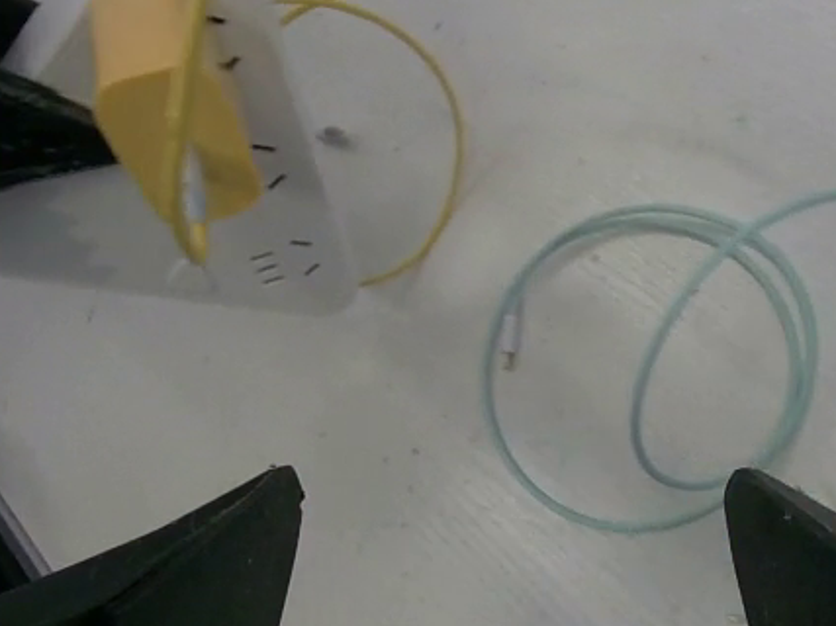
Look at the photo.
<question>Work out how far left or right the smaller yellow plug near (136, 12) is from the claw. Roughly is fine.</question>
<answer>left 0.08 m</answer>
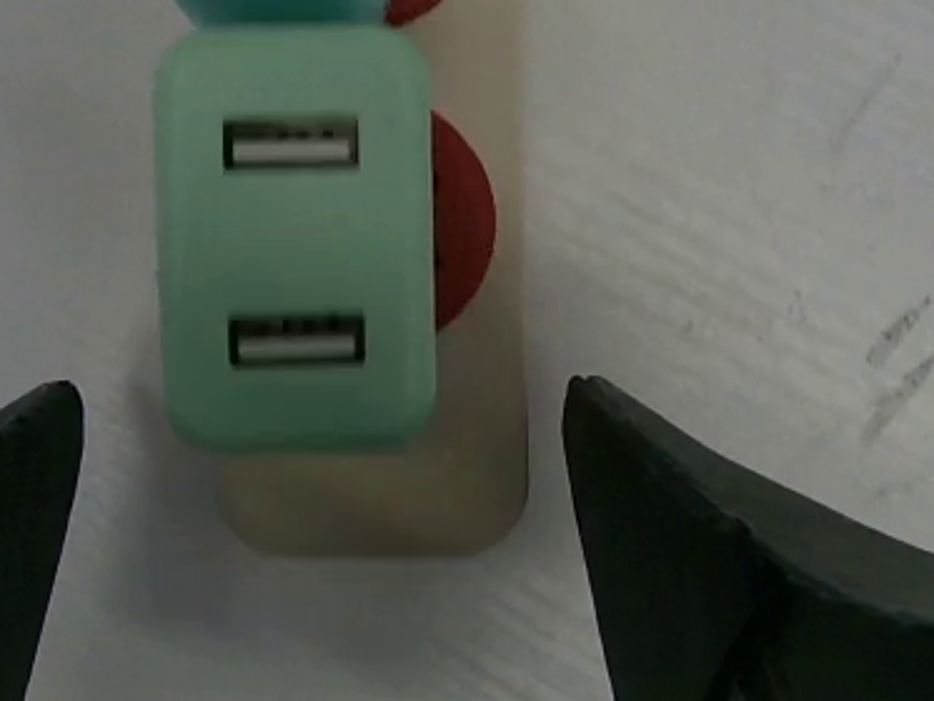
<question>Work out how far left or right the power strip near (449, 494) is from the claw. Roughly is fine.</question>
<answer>right 0.02 m</answer>
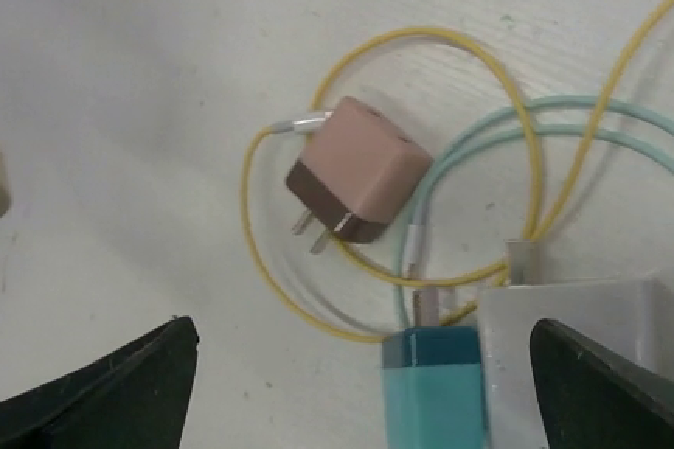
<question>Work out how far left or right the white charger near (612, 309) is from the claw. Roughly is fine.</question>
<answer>right 0.08 m</answer>
